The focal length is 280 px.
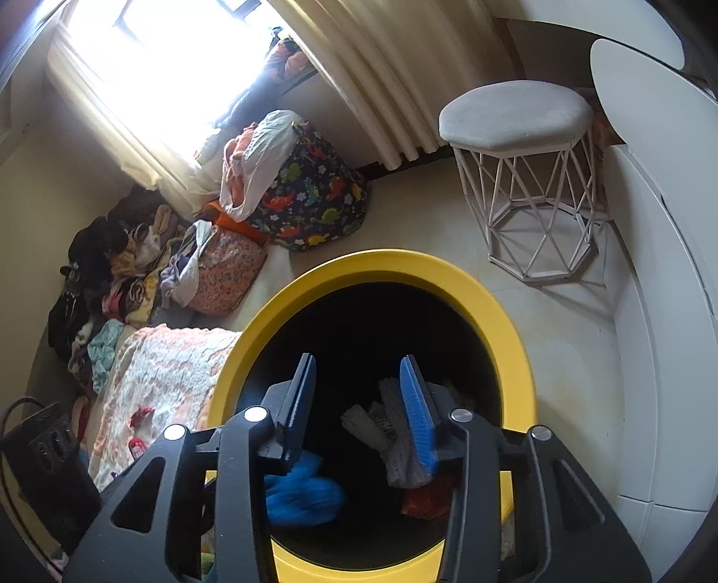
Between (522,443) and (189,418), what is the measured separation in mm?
370

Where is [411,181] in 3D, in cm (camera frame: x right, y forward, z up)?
(24.8, 116.8, 51.7)

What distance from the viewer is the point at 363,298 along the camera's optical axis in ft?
0.821

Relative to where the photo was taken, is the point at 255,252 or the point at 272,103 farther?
the point at 255,252

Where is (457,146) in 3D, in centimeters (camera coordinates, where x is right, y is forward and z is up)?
(19.6, 46.0, 29.0)

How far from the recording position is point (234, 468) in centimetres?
5.2

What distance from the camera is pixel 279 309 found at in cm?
26.2

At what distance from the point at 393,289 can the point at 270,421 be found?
16.9 cm

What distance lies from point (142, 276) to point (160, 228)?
1.115 feet

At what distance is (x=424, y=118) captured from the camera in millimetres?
900

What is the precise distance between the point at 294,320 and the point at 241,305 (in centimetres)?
128.2

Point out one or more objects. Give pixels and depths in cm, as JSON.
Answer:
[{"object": "orange scrap", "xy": [426, 498], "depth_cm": 24.0}, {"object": "glove", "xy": [300, 493], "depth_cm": 18.1}]

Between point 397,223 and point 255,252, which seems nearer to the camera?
point 397,223

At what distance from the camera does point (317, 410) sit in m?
0.313

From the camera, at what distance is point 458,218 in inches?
36.07

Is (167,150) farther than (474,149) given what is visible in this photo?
Yes

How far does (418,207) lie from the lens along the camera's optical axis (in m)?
1.055

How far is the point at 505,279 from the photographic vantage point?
704 millimetres
